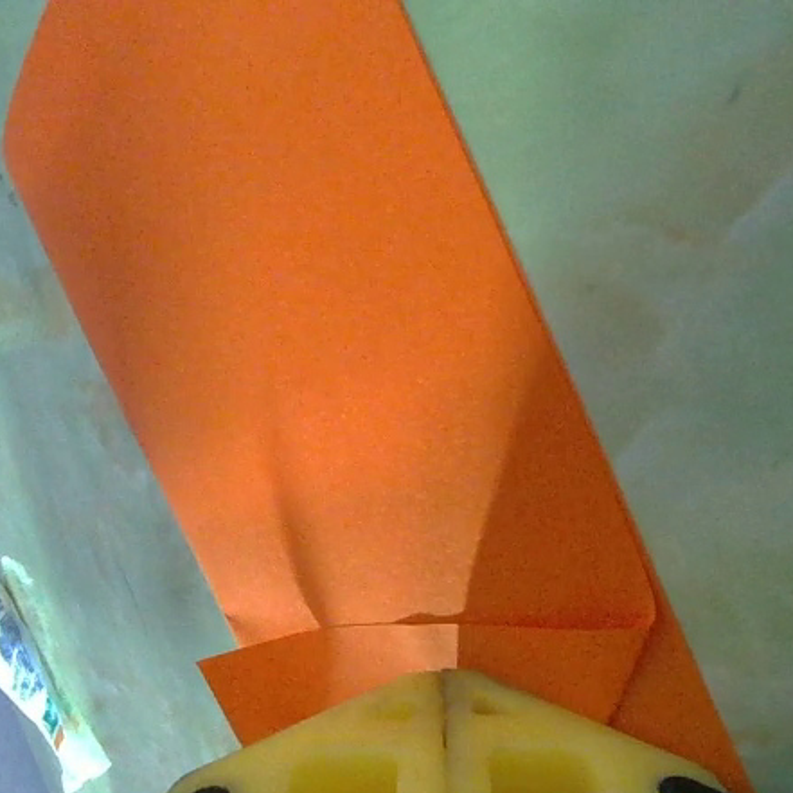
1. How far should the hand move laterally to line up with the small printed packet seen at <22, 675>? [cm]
left 22.4
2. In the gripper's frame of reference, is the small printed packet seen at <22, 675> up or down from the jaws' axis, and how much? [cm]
down 20.6
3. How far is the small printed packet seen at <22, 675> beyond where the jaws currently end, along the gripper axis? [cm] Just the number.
21.8
